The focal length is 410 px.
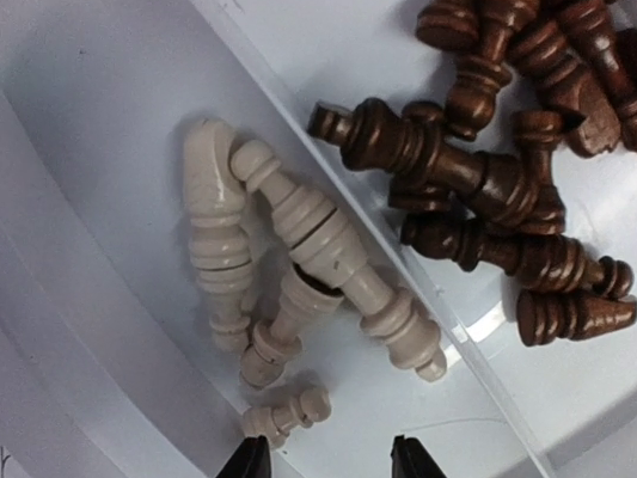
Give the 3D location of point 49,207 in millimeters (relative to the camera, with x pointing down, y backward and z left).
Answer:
(-10, -110, 85)

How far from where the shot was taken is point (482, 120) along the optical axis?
9.1 cm

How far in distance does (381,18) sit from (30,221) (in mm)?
115

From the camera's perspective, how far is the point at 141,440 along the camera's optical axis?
141 millimetres

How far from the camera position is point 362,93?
10.2 centimetres

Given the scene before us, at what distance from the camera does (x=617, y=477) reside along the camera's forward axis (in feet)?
0.35

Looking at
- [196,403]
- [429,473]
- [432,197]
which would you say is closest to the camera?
[429,473]

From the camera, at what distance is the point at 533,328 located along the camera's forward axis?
0.319 feet

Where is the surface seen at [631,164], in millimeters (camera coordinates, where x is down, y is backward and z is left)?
(-23, -95, -93)

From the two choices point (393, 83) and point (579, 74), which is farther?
point (393, 83)

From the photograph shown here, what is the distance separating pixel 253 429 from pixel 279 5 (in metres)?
0.13

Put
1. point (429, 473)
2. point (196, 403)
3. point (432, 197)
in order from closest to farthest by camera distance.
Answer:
point (429, 473) < point (432, 197) < point (196, 403)

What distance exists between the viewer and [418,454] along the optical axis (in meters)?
0.08

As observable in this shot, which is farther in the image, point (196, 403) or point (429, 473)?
point (196, 403)

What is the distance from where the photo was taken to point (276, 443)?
0.12m

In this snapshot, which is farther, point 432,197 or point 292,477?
point 292,477

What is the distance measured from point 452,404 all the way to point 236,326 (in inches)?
2.89

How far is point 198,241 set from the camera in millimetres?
103

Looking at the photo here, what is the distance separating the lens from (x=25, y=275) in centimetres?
13.2

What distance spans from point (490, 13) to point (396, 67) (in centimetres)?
2.9

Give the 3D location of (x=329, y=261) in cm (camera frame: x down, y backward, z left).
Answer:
(0.5, -9.8, -0.3)

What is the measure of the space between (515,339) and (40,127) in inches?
6.79

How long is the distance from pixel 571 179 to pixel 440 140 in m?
0.05
